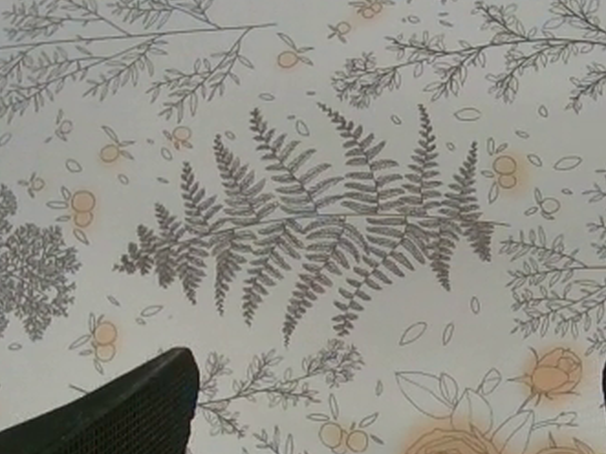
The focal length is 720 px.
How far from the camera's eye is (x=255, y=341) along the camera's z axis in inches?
11.39

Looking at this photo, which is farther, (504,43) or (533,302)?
(504,43)

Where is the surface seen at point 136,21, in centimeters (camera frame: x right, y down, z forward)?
(-7.4, -9.3, 34.7)

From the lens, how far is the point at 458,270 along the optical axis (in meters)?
0.274

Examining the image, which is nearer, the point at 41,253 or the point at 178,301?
the point at 178,301

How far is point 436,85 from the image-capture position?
298 mm

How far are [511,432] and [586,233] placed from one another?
3.19 inches

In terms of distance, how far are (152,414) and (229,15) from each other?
242 mm

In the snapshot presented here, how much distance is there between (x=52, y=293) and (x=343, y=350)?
0.425ft

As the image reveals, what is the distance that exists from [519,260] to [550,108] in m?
0.064

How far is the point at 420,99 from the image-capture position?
0.298m

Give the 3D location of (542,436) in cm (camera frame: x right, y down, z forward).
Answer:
(8.7, 7.6, 24.9)

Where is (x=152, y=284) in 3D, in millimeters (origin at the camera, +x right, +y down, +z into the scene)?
(-61, 24, 308)

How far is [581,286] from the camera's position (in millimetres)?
259

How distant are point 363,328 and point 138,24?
0.579 feet

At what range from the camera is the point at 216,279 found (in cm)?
30.1

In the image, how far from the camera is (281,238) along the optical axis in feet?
0.978

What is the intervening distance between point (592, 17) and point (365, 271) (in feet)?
0.460

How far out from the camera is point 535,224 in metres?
0.271

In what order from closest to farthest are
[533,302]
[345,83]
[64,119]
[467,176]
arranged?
[533,302], [467,176], [345,83], [64,119]

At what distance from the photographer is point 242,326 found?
0.959 feet

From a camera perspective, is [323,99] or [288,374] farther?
[323,99]

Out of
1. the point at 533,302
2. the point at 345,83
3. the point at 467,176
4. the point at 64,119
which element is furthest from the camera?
the point at 64,119
